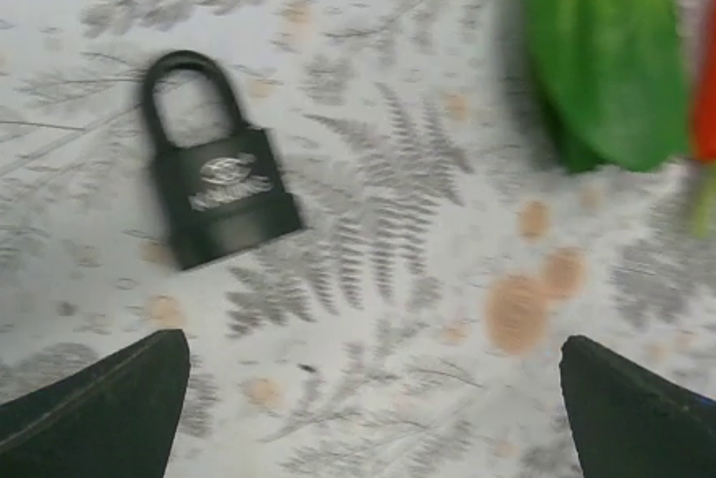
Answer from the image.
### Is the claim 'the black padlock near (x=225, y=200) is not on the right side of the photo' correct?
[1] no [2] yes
2

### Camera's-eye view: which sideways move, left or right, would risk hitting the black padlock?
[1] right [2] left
2

